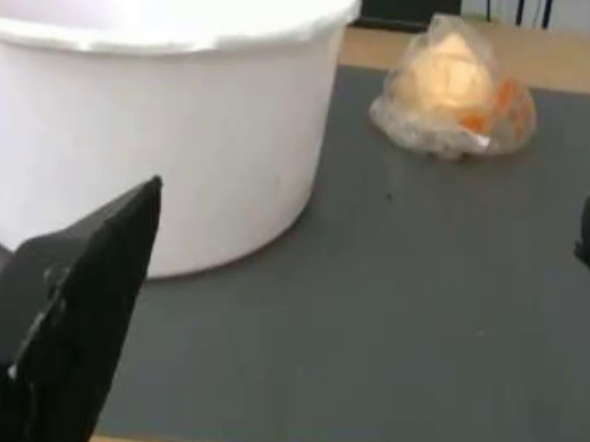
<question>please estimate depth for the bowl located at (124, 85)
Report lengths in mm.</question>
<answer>201</answer>
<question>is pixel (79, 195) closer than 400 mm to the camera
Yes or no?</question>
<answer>Yes.</answer>
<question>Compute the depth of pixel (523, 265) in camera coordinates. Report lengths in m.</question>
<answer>0.287</answer>
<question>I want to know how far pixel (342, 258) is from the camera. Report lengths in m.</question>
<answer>0.284</answer>
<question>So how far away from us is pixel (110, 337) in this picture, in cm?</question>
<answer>10.7</answer>
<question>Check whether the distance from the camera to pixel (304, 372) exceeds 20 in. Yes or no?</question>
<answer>No.</answer>
